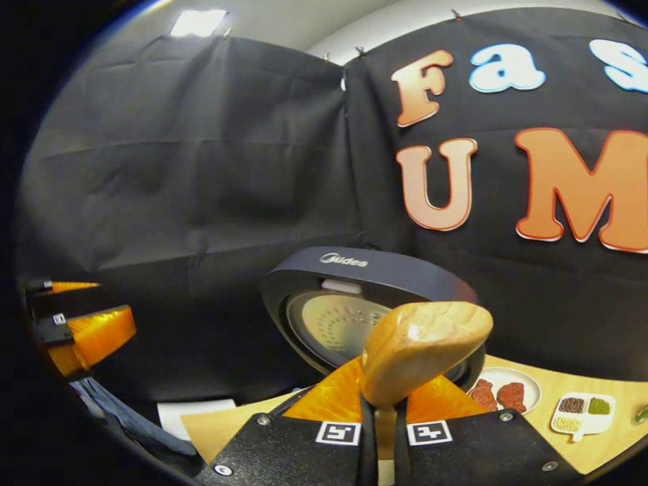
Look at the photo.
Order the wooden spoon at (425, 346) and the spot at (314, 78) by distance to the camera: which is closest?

The wooden spoon at (425, 346)

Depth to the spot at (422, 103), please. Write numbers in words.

Sixty-nine centimetres

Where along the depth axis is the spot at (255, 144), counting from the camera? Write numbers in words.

Eighty-nine centimetres

